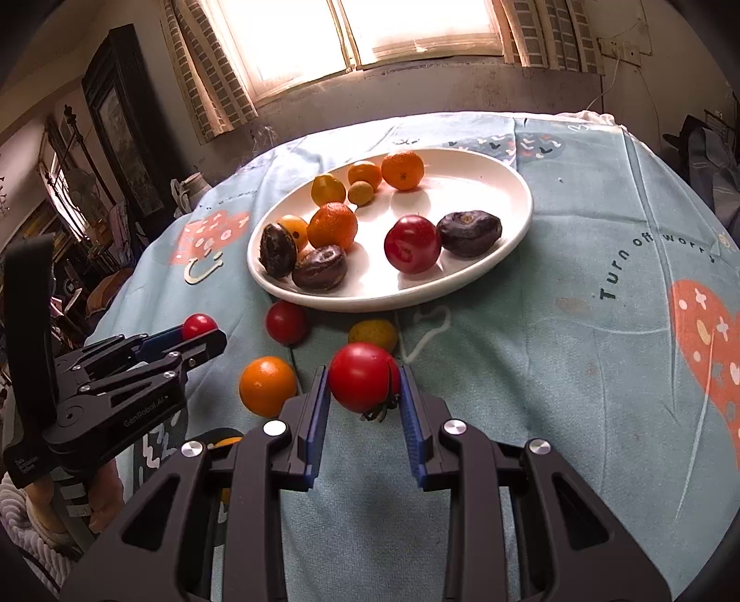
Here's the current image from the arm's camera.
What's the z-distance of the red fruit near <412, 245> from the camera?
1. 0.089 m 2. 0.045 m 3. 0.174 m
3
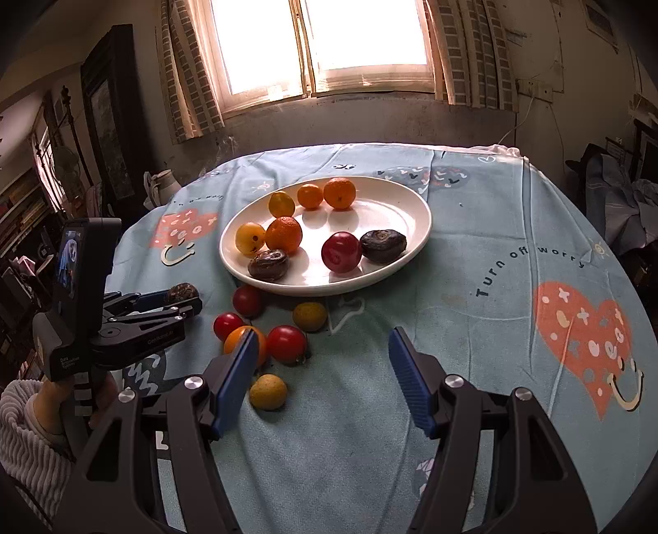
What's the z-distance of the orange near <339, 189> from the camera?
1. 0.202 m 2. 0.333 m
2
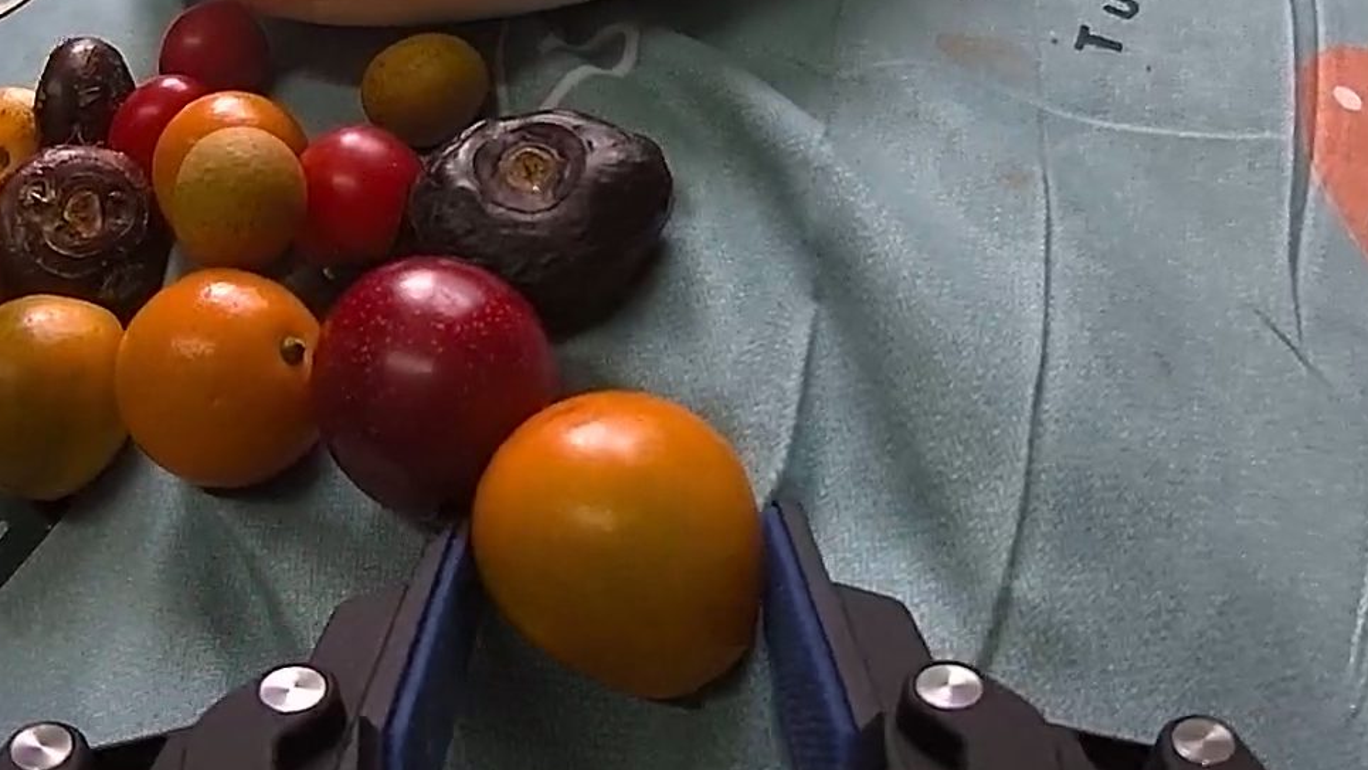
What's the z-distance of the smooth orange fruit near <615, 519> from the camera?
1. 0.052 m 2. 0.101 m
2
